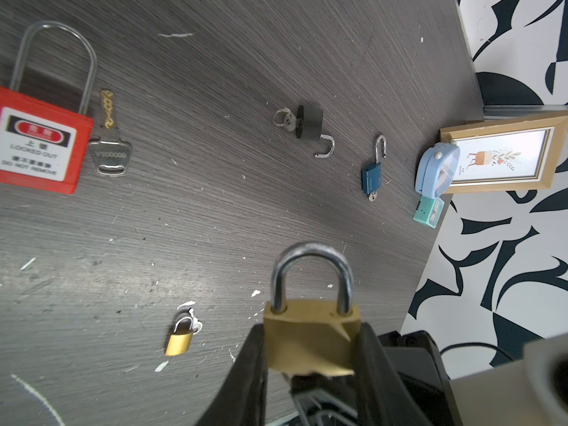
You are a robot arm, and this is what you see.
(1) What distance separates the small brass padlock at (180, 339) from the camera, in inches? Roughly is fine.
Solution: About 10 inches
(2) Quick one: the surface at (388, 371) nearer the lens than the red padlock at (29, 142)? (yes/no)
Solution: Yes
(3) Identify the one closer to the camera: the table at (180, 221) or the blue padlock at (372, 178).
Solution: The table
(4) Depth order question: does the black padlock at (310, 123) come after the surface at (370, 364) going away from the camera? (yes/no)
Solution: Yes
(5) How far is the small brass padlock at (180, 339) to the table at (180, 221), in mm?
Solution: About 108 millimetres
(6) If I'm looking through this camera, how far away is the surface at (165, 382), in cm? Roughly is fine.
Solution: About 26 centimetres
